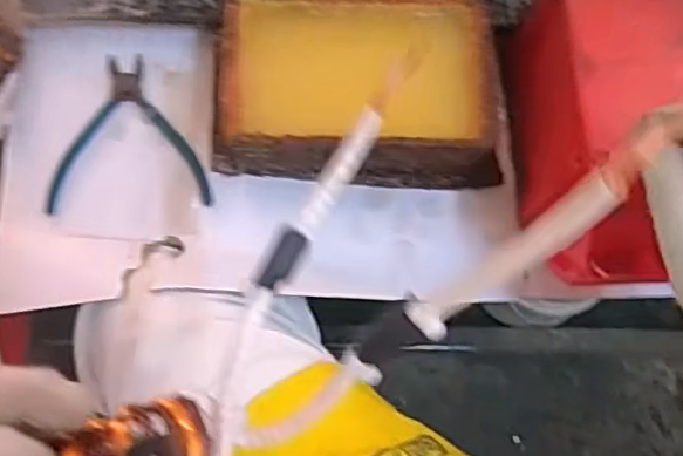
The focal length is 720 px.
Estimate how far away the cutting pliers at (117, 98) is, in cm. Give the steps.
Opposite edges: (45, 197), (213, 195)
Physical span across the view ≈ 13.6 cm
Apparent span = √((213 - 45)² + (197 - 195)²) = 168 px
Distance from the camera = focal length · physical span / apparent span = 720 · 13.6 / 168 = 58.3 cm
